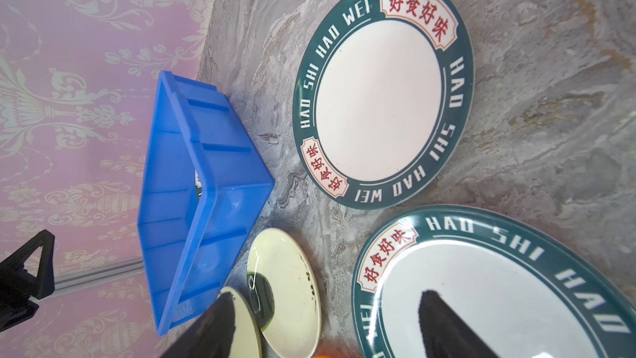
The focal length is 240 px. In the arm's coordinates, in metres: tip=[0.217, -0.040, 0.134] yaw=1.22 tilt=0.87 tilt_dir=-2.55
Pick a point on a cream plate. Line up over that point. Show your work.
Cream plate: pixel (282, 284)
Going straight down, the gripper lands at: (432, 239)
Error right in the image ≈ -0.201 m
Error up in the image ≈ -0.097 m
Image right, in the arm's axes = (cos(yaw), sin(yaw)) = (cos(1.22), sin(1.22)) = (0.344, 0.939)
Image up, in the arm's axes = (-sin(yaw), cos(yaw)) = (-0.939, 0.344)
Move = error right × image right + error up × image up = -0.201 × (0.344, 0.939) + (-0.097) × (-0.939, 0.344) = (0.022, -0.222) m
Target = tip + move = (0.217, -0.040) + (0.022, -0.222) = (0.239, -0.262) m
Length of the move = √(0.022² + (-0.222)²) = 0.223 m
Already lined up (within 0.02 m)? 0.223 ≥ 0.02, so no
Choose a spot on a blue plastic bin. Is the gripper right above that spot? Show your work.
Blue plastic bin: pixel (194, 233)
Going straight down, the gripper lands at: (432, 239)
Error right in the image ≈ -0.240 m
Error up in the image ≈ -0.022 m (measured in the arm's xy plane; from this camera angle, the point appears above the landing spot)
Image right, in the arm's axes = (cos(yaw), sin(yaw)) = (cos(1.22), sin(1.22)) = (0.344, 0.939)
Image up, in the arm's axes = (-sin(yaw), cos(yaw)) = (-0.939, 0.344)
Move = error right × image right + error up × image up = -0.240 × (0.344, 0.939) + (-0.022) × (-0.939, 0.344) = (-0.062, -0.233) m
Target = tip + move = (0.217, -0.040) + (-0.062, -0.233) = (0.155, -0.273) m
Length of the move = √((-0.062)² + (-0.233)²) = 0.241 m
Lined up (within 0.02 m)? 0.241 ≥ 0.02, so no
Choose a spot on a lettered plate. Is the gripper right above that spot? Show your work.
Lettered plate: pixel (384, 92)
Going straight down, the gripper lands at: (432, 239)
Error right in the image ≈ -0.042 m
Error up in the image ≈ 0.112 m
Image right, in the arm's axes = (cos(yaw), sin(yaw)) = (cos(1.22), sin(1.22)) = (0.344, 0.939)
Image up, in the arm's axes = (-sin(yaw), cos(yaw)) = (-0.939, 0.344)
Move = error right × image right + error up × image up = -0.042 × (0.344, 0.939) + 0.112 × (-0.939, 0.344) = (-0.120, -0.001) m
Target = tip + move = (0.217, -0.040) + (-0.120, -0.001) = (0.097, -0.041) m
Length of the move = √((-0.120)² + (-0.001)²) = 0.120 m
Lined up (within 0.02 m)? 0.120 ≥ 0.02, so no
